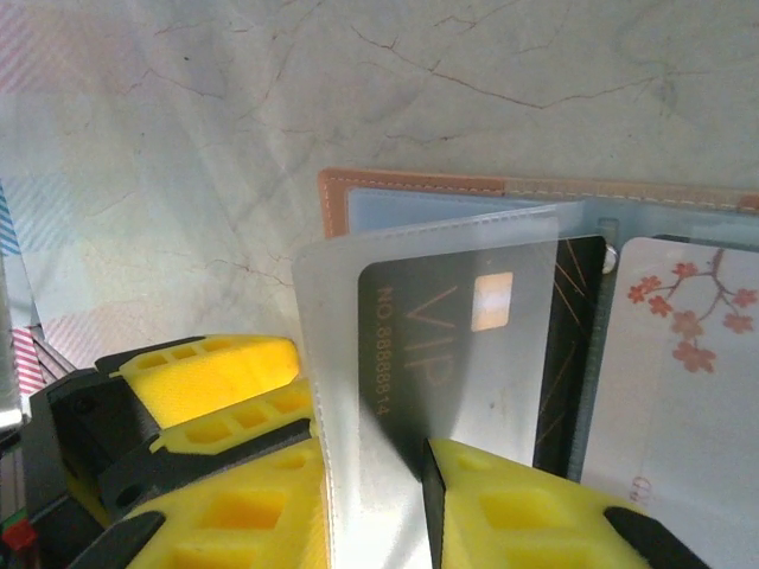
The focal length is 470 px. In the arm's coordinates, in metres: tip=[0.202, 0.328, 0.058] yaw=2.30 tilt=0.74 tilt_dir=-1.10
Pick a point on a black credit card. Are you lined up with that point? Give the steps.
Black credit card: pixel (439, 344)
Spot straight below the gripper: (381, 461)
Offset right in the picture ~ 0.007 m
Offset up in the picture ~ 0.024 m
Picture right, in the arm's axes = (cos(yaw), sin(yaw)) = (cos(2.30), sin(2.30)) = (-0.666, 0.746)
Picture up, in the arm's axes = (-sin(yaw), cos(yaw)) = (-0.746, -0.666)
Move = offset right * picture right + offset up * picture up = 0.007 * (-0.666, 0.746) + 0.024 * (-0.746, -0.666) = (-0.023, -0.011) m
Goal = tip + move = (0.202, 0.328) + (-0.023, -0.011) = (0.179, 0.317) m
Distance to move = sqrt((-0.023)**2 + (-0.011)**2) = 0.025 m
Lined up (within 0.02 m)? 0.025 >= 0.02, so no
